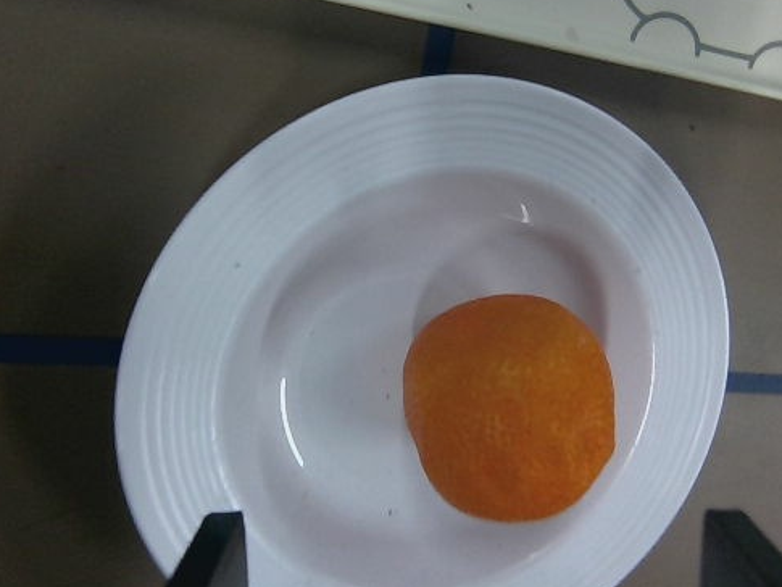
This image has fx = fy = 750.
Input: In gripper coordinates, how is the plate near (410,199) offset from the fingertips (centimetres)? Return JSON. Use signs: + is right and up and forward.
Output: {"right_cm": -1.2, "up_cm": 6.9, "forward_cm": 10.7}
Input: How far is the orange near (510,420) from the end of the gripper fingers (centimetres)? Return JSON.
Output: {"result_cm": 7.9}
